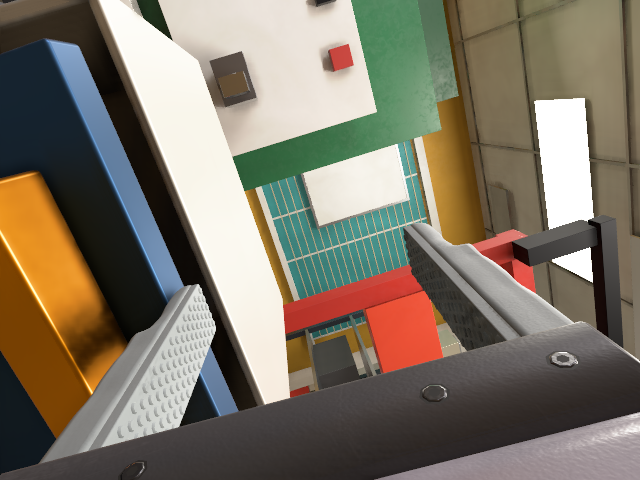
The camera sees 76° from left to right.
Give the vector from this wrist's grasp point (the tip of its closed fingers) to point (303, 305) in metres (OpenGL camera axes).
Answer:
(-0.056, -0.228, -1.350)

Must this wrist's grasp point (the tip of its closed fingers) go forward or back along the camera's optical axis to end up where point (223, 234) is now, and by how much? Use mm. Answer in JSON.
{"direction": "forward", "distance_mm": 100}

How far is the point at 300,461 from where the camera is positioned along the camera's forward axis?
0.060 meters

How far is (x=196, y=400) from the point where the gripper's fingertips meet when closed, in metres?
0.077

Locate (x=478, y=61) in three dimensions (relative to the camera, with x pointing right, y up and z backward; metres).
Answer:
(1.601, 1.803, -4.142)

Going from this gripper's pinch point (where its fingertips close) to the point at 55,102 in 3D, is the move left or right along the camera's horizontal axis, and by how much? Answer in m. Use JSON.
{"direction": "left", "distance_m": 0.089}

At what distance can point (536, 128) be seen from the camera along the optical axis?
356.4 centimetres

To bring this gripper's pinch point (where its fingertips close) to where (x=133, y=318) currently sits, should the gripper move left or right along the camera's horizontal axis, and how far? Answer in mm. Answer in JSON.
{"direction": "left", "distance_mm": 74}

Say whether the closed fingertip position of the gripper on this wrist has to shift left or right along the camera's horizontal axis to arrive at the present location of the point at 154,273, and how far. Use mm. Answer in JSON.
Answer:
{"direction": "left", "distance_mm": 63}

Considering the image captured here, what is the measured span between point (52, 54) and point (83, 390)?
0.120 metres

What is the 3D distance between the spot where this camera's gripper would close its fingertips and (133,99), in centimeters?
11.8

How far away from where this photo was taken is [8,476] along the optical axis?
7.4cm

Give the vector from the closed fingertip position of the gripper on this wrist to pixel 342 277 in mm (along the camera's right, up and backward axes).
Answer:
(289, -454, -4970)

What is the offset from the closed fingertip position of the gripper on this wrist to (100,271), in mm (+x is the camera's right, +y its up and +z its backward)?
(-85, 5, 16)

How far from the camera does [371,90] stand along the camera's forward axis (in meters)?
2.108

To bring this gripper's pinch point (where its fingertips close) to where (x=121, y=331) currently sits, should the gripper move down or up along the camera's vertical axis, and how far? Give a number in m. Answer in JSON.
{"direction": "down", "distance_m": 0.022}

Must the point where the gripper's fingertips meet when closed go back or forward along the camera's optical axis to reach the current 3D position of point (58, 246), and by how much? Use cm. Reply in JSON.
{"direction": "back", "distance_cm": 3.1}

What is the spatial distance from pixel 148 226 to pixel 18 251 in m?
0.047

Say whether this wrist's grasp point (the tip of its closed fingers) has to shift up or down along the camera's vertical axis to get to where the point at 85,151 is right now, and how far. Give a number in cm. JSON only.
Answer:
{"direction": "up", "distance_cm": 5.1}
